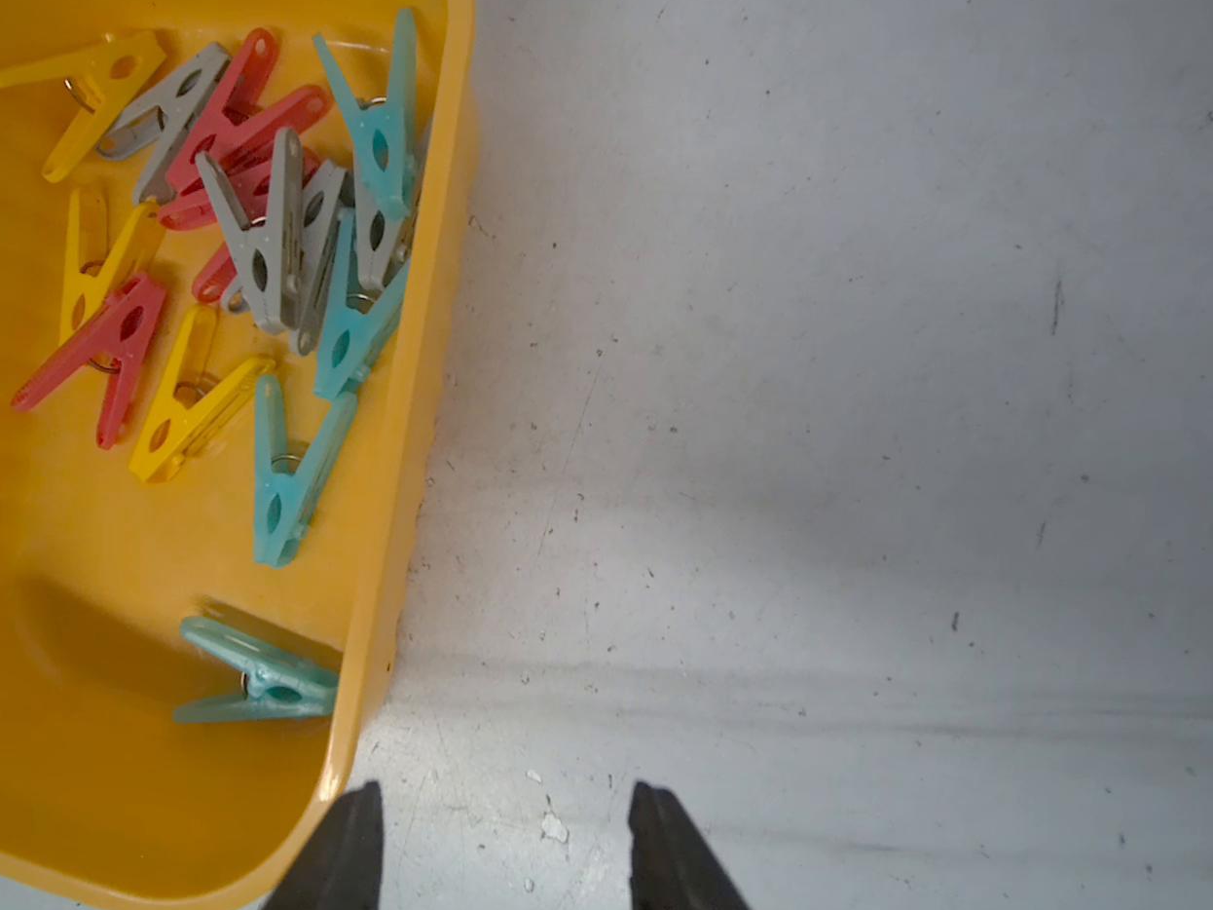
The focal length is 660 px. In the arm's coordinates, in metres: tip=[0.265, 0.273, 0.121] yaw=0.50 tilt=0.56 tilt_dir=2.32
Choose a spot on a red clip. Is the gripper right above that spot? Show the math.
Red clip: pixel (117, 333)
Spot straight below the gripper: (567, 659)
Offset right in the image ~ -0.145 m
Offset up in the image ~ 0.095 m
Image right, in the arm's axes = (cos(yaw), sin(yaw)) = (cos(0.50), sin(0.50)) = (0.878, 0.479)
Image up, in the arm's axes = (-sin(yaw), cos(yaw)) = (-0.479, 0.878)
Move = offset right * image right + offset up * image up = -0.145 * (0.878, 0.479) + 0.095 * (-0.479, 0.878) = (-0.173, 0.014) m
Goal = tip + move = (0.265, 0.273) + (-0.173, 0.014) = (0.092, 0.287) m
Distance to move = sqrt((-0.173)**2 + 0.014**2) = 0.174 m
Lined up (within 0.02 m)? 0.174 >= 0.02, so no
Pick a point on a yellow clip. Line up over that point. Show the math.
Yellow clip: pixel (104, 73)
Spot straight below the gripper: (567, 659)
Offset right in the image ~ -0.148 m
Offset up in the image ~ 0.173 m
Image right, in the arm's axes = (cos(yaw), sin(yaw)) = (cos(0.50), sin(0.50)) = (0.878, 0.479)
Image up, in the arm's axes = (-sin(yaw), cos(yaw)) = (-0.479, 0.878)
Move = offset right * image right + offset up * image up = -0.148 * (0.878, 0.479) + 0.173 * (-0.479, 0.878) = (-0.213, 0.081) m
Goal = tip + move = (0.265, 0.273) + (-0.213, 0.081) = (0.052, 0.354) m
Distance to move = sqrt((-0.213)**2 + 0.081**2) = 0.228 m
Lined up before moving (within 0.02 m)? 0.228 >= 0.02, so no
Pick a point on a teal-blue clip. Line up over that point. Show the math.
Teal-blue clip: pixel (292, 686)
Spot straight below the gripper: (567, 659)
Offset right in the image ~ -0.083 m
Offset up in the image ~ -0.008 m
Image right, in the arm's axes = (cos(yaw), sin(yaw)) = (cos(0.50), sin(0.50)) = (0.878, 0.479)
Image up, in the arm's axes = (-sin(yaw), cos(yaw)) = (-0.479, 0.878)
Move = offset right * image right + offset up * image up = -0.083 * (0.878, 0.479) + (-0.008) * (-0.479, 0.878) = (-0.069, -0.047) m
Goal = tip + move = (0.265, 0.273) + (-0.069, -0.047) = (0.196, 0.226) m
Distance to move = sqrt((-0.069)**2 + (-0.047)**2) = 0.083 m
Lined up before moving (within 0.02 m)? 0.083 >= 0.02, so no
